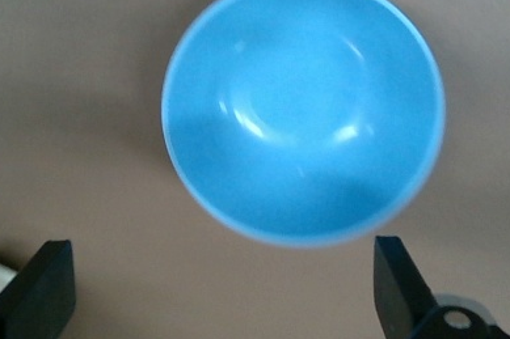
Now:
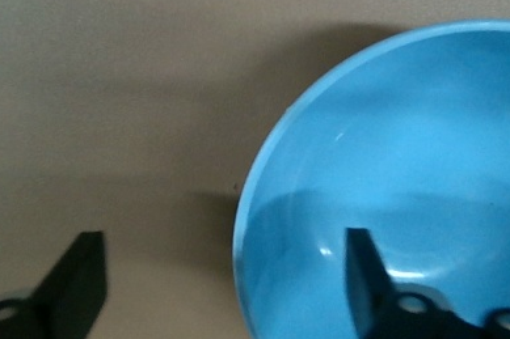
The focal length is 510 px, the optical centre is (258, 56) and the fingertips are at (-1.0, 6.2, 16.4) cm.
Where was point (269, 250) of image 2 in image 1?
[188, 122]
